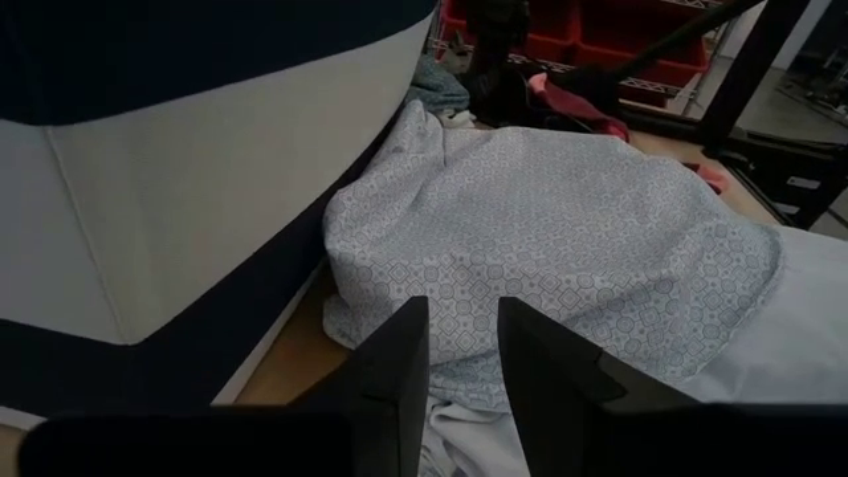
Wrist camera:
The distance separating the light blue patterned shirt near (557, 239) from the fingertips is 13.3cm.
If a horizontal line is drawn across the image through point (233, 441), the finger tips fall above it.
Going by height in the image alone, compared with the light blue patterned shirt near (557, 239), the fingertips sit lower.
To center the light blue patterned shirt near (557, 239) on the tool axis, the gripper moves 5.8cm right and 2.0cm down.
